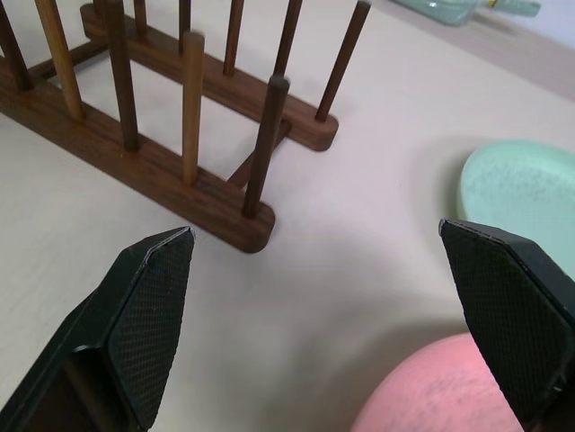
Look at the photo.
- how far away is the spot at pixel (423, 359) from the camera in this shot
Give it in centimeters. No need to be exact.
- I'd estimate 17cm.
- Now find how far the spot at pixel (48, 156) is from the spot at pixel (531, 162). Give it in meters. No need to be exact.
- The distance is about 0.36m.
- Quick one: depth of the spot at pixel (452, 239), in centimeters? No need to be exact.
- Looks like 10cm.
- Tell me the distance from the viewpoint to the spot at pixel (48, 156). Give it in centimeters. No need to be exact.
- Approximately 21cm.
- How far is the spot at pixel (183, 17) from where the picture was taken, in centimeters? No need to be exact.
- Close to 26cm.
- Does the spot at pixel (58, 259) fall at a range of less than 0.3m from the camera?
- yes
